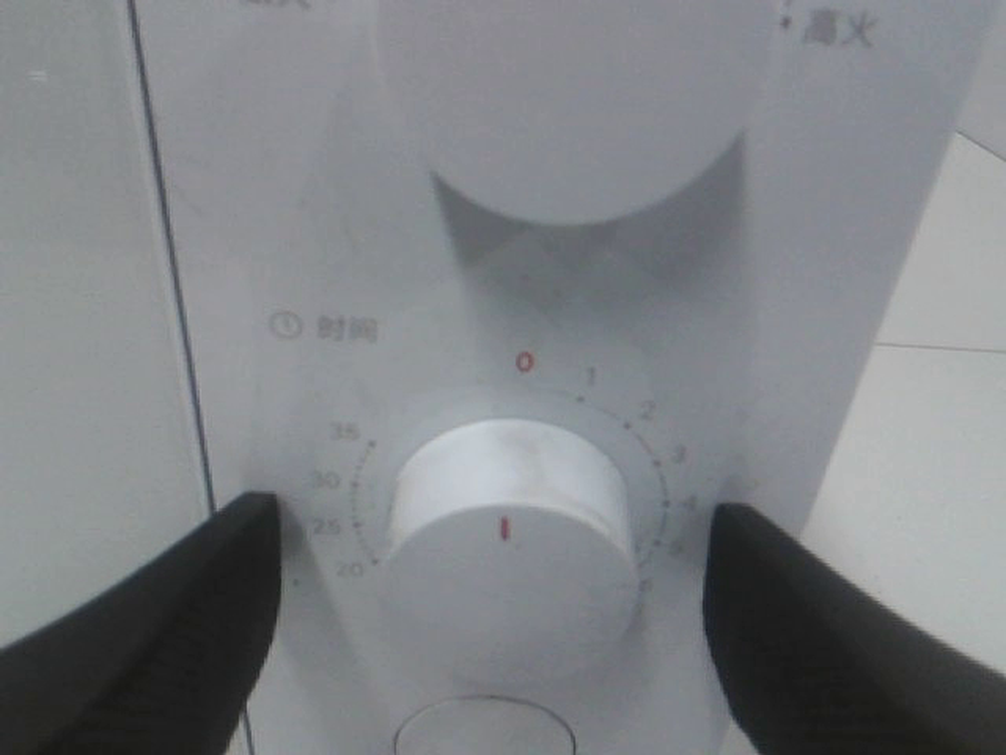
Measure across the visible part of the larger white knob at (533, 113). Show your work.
True size ≈ 3.3 cm
Edge pixels: (403, 113), (747, 113)
Size in pixels = 747 − 403 = 344 px
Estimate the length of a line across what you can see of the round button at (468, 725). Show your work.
True size ≈ 3.1 cm
Edge pixels: (403, 725), (566, 725)
Size in pixels = 566 − 403 = 163 px
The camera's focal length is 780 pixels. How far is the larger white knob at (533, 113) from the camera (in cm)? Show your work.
Depth = focal length × true size ÷ size in pixels = 780 × 3.3 ÷ 344 = 7.5 cm
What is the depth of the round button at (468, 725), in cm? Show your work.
Depth = focal length × true size ÷ size in pixels = 780 × 3.1 ÷ 163 = 14.8 cm
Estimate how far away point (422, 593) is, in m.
0.109
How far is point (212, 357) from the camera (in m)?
0.109
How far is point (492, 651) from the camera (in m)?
0.116
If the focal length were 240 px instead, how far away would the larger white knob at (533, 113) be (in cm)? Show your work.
Depth = focal length × true size ÷ size in pixels = 240 × 3.3 ÷ 344 = 2.3 cm
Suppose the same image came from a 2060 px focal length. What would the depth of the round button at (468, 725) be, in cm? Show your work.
Depth = focal length × true size ÷ size in pixels = 2060 × 3.1 ÷ 163 = 39.2 cm
